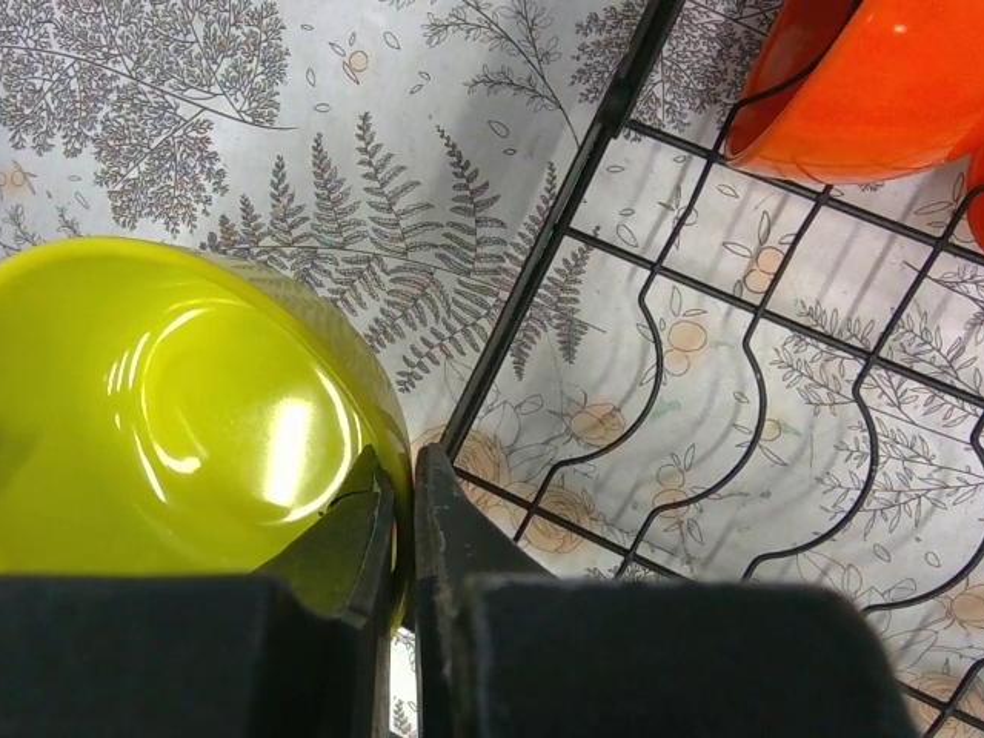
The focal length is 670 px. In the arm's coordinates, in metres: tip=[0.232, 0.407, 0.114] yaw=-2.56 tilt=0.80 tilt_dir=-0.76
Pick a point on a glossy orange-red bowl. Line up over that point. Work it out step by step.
Glossy orange-red bowl: pixel (930, 80)
Spot straight below the gripper: (471, 400)
Gap right in the image: about 0.103 m
Gap up in the image: about 0.076 m
Image right, in the arm's axes = (cos(yaw), sin(yaw)) = (cos(-2.56), sin(-2.56)) = (-0.836, -0.549)
Image up, in the arm's axes = (-sin(yaw), cos(yaw)) = (0.549, -0.836)
Move = gap right * image right + gap up * image up = 0.103 * (-0.836, -0.549) + 0.076 * (0.549, -0.836) = (-0.044, -0.120) m
Target = tip + move = (0.232, 0.407) + (-0.044, -0.120) = (0.188, 0.287) m
Distance to move = sqrt((-0.044)^2 + (-0.120)^2) = 0.128 m
Lined up already (within 0.02 m)? 0.128 >= 0.02, so no
